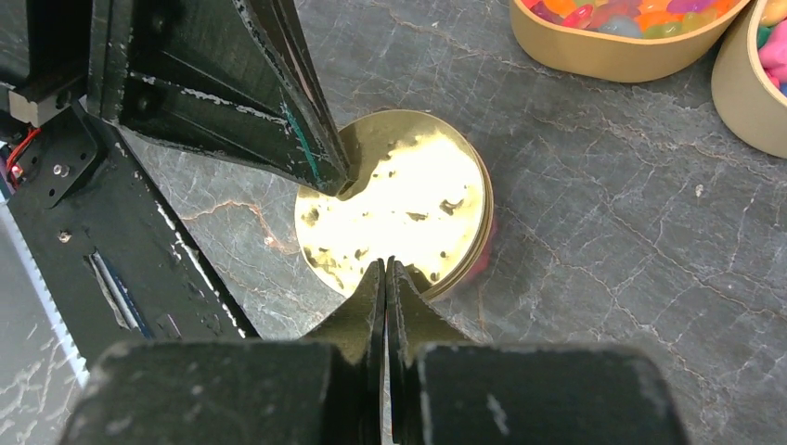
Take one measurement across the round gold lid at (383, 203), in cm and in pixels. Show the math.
True size ≈ 8.3 cm
Edges: (295, 203), (490, 203)
Apparent size = 490 − 295 = 195 px
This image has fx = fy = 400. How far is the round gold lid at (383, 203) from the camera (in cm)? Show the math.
Distance = focal length × true size ÷ apparent size = 400 × 8.3 ÷ 195 = 17.0 cm
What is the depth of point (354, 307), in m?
0.10
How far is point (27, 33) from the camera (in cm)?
9.8
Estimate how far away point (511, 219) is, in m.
0.21
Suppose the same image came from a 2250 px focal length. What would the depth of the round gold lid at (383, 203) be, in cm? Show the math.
Distance = focal length × true size ÷ apparent size = 2250 × 8.3 ÷ 195 = 95.8 cm
